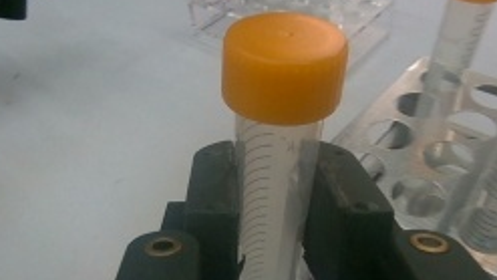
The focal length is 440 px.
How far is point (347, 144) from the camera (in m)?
0.175
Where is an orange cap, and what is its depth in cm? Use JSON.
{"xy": [284, 55], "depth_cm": 6.7}
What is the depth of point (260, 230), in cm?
8.9
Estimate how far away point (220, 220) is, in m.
0.077
